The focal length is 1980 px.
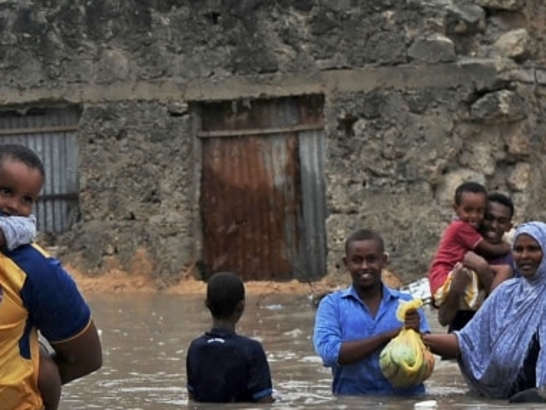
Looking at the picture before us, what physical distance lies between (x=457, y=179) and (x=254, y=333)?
371 centimetres

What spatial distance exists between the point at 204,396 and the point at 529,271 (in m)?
1.63

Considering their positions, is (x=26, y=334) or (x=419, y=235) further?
(x=419, y=235)

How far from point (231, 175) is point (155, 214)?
0.81 m

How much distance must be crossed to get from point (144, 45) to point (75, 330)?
13358mm

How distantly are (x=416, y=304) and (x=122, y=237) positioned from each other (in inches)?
396

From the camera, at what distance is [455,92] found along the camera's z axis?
16.6 meters

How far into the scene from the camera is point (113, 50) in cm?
1824

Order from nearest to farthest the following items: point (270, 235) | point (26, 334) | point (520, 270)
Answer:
point (26, 334)
point (520, 270)
point (270, 235)

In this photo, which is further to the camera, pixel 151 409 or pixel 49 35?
pixel 49 35

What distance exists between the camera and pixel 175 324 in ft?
47.2

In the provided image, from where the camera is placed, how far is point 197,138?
18161mm

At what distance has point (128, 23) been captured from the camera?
1814 centimetres

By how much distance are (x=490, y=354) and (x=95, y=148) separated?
1007 cm

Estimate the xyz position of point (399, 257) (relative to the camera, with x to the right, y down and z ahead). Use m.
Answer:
(1.08, 0.45, 17.00)

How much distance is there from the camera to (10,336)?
4.72 metres

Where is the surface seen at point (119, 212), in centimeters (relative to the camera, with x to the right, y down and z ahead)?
(-143, 7, 1845)

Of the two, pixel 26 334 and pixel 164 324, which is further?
pixel 164 324

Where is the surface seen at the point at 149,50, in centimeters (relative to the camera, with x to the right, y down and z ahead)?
(-113, -141, 1804)

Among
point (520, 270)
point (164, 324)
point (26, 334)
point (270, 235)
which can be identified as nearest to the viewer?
point (26, 334)

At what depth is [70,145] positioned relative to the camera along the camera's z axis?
1883 centimetres

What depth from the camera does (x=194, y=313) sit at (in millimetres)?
15494

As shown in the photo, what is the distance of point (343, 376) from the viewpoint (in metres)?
9.09
